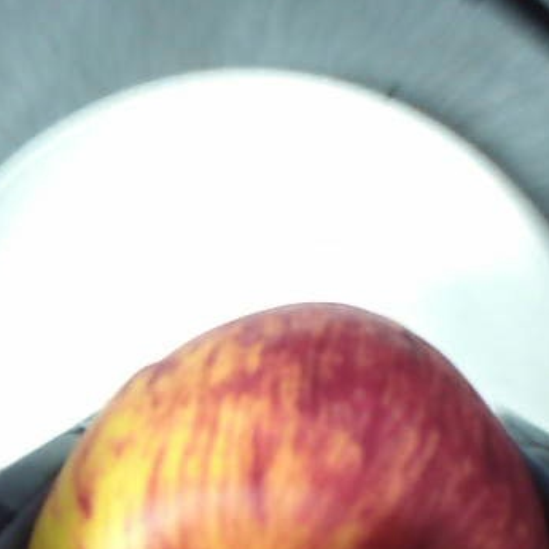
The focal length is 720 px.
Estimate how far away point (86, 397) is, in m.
0.217
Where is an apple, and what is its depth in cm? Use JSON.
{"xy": [306, 460], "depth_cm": 7.4}
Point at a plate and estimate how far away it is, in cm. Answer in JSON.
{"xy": [199, 201], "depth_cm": 21.9}
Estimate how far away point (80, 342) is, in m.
0.219
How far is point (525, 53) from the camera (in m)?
0.227
